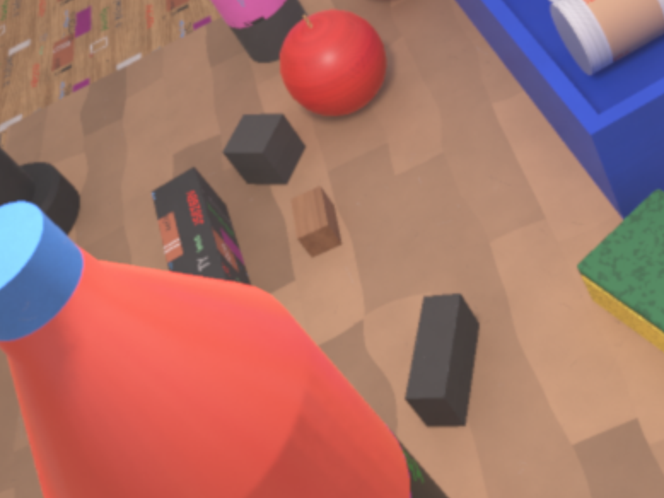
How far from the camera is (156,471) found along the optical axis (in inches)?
10.09

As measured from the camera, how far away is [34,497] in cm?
62.8

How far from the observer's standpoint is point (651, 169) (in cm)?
52.6

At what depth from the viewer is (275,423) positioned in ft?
0.875

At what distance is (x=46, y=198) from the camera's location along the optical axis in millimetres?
761

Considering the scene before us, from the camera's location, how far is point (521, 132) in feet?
2.058

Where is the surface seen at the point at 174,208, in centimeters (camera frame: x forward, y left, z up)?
(66.4, 10.5, 2.7)

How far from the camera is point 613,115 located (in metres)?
0.498

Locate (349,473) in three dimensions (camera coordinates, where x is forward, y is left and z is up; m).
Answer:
(0.294, -0.005, -0.066)

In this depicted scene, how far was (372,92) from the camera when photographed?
69.0 centimetres
